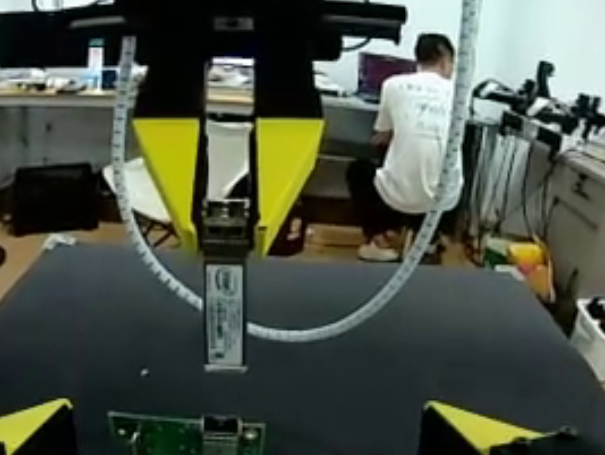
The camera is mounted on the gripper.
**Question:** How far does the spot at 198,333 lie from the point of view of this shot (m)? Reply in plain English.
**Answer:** The spot at 198,333 is at a depth of 0.471 meters.

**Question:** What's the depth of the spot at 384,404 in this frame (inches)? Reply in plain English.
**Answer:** The spot at 384,404 has a depth from the camera of 15.9 inches.

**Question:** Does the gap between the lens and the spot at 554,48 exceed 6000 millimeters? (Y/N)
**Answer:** N

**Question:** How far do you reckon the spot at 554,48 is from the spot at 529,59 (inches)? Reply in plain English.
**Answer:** Going straight from the spot at 554,48 to the spot at 529,59 covers 8.3 inches.

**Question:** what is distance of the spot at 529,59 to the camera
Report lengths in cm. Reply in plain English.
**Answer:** Looking through the camera, the spot at 529,59 is about 273.7 centimeters away.

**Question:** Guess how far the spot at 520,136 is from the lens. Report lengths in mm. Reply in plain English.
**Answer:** Measured from the camera, the spot at 520,136 is 2211 millimeters away.

